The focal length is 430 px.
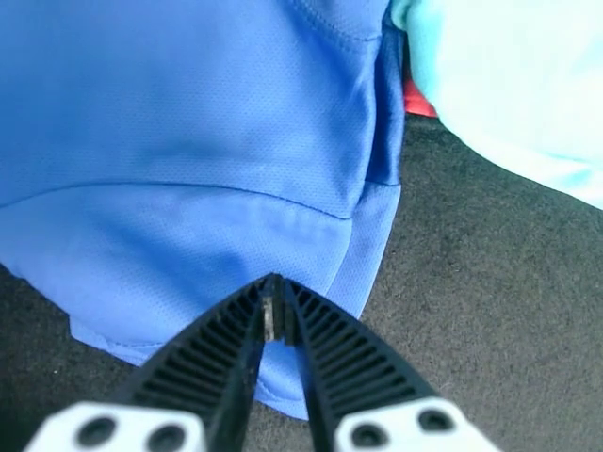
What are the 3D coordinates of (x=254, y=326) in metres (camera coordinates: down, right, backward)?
(0.027, -0.011, -0.110)

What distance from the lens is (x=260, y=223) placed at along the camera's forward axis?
170mm

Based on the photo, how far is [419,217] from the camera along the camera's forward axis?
18.8 centimetres

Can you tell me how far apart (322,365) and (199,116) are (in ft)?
0.361

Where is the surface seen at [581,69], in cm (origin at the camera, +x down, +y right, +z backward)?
(-4.7, 8.9, -13.4)

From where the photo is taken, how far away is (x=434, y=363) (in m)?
0.198

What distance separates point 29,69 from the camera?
160mm

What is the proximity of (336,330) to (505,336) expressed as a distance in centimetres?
13.1

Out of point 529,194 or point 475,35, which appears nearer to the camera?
point 475,35

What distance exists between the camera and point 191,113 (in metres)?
0.165

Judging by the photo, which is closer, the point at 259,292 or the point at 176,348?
the point at 176,348

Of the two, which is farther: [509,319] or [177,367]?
[509,319]

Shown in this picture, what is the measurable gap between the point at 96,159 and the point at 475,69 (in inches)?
5.46

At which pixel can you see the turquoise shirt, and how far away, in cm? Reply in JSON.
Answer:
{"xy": [509, 75], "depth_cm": 13.4}

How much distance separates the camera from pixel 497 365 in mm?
201

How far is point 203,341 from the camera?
0.325ft

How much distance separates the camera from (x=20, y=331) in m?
0.178
